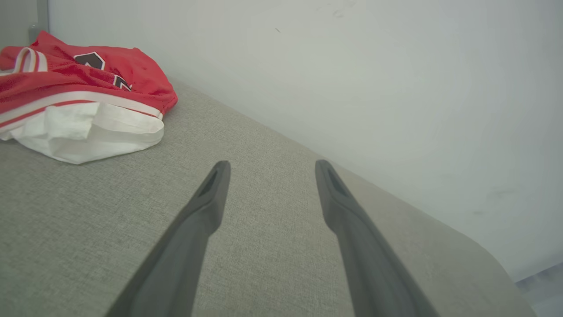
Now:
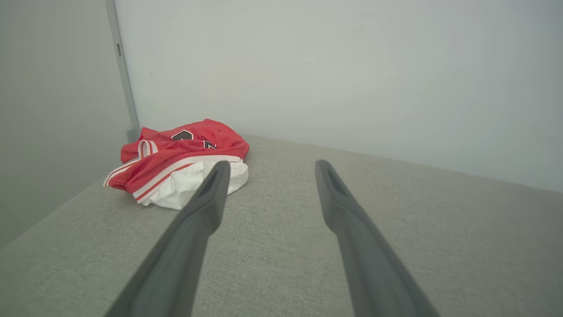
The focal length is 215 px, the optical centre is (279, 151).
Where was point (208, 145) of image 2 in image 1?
[121, 83]
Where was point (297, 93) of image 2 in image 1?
[255, 57]
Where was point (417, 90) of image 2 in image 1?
[368, 99]
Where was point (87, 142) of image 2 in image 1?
out of view
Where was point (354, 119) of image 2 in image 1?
[304, 107]
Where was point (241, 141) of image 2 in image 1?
[169, 92]
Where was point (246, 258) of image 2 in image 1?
[124, 238]
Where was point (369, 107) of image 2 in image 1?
[321, 100]
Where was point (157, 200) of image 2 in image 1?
[21, 138]
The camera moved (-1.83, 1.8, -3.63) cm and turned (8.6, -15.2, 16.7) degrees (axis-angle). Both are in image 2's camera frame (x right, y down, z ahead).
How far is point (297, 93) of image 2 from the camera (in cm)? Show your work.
Same point in image 1: (255, 57)
Lens distortion: small
With the camera's turn undone = (255, 57) rotated by (-8.6, 15.2, -16.7) degrees = (291, 96)
Shift in x = 291 - 297 = -6 px, too small to triangulate
Depth ≈ 62.4 cm
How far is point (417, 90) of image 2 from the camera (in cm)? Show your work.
Same point in image 1: (368, 99)
Lens distortion: small
With the camera's turn undone = (368, 99) rotated by (-8.6, 15.2, -16.7) degrees = (422, 92)
Shift in x = 422 - 417 = 5 px, too small to triangulate
Depth ≈ 54.6 cm
